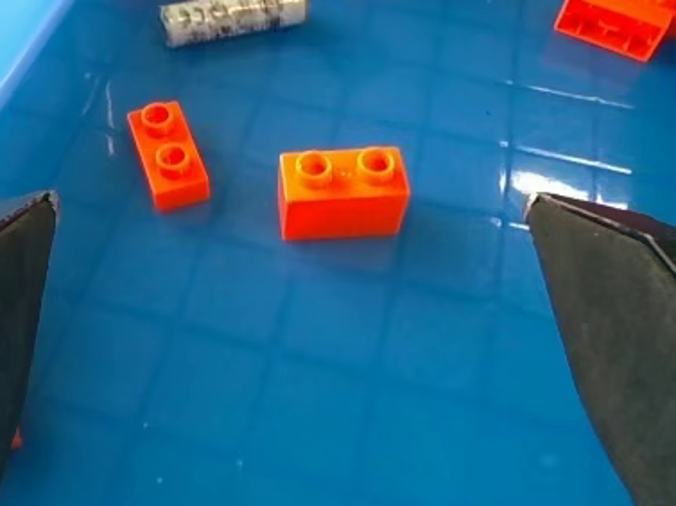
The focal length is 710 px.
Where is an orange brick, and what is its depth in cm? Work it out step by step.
Pixel: (336, 192)
Opposite edges: (278, 196), (409, 190)
Span in pixels = √((409 - 278)² + (196 - 190)²) = 131 px
Physical span ≈ 3.2 cm
Distance = focal length · physical span / span in pixels = 710 · 3.2 / 131 = 17.3 cm
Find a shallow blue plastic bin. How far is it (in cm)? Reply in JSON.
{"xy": [253, 404], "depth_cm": 15.9}
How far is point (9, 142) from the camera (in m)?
0.206
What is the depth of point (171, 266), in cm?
18.2
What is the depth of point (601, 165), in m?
0.198
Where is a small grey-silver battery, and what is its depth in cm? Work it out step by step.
Pixel: (225, 17)
Opposite edges: (163, 28), (305, 1)
Span in pixels = √((305 - 163)² + (28 - 1)²) = 145 px
Physical span ≈ 4.6 cm
Distance = focal length · physical span / span in pixels = 710 · 4.6 / 145 = 22.5 cm
